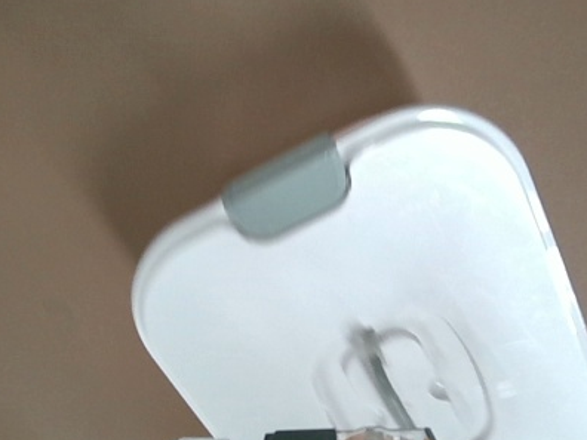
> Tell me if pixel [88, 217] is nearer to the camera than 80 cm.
yes
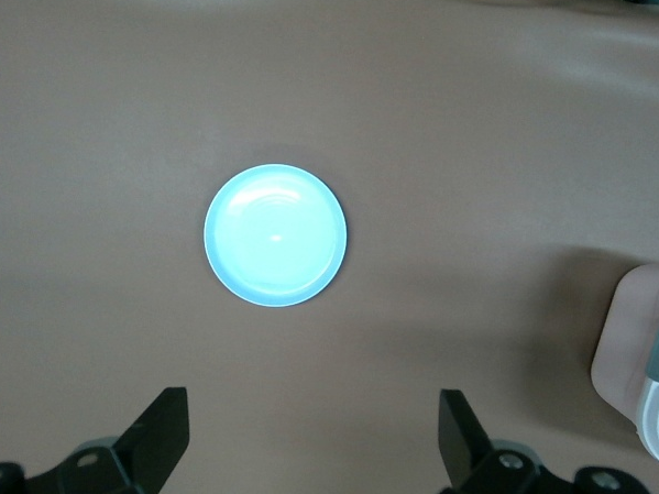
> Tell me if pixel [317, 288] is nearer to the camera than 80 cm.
yes
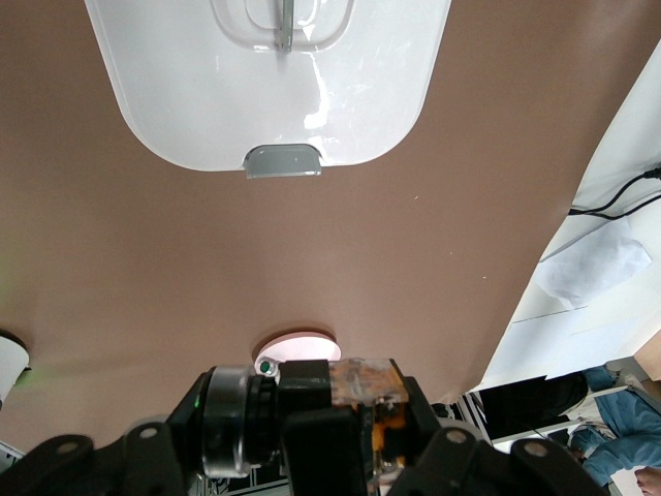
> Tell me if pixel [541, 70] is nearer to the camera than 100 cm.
yes
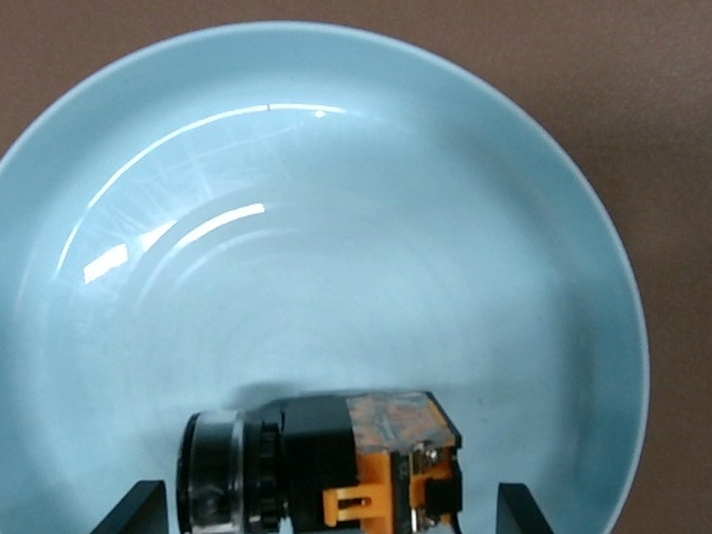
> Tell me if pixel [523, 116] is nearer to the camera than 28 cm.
yes
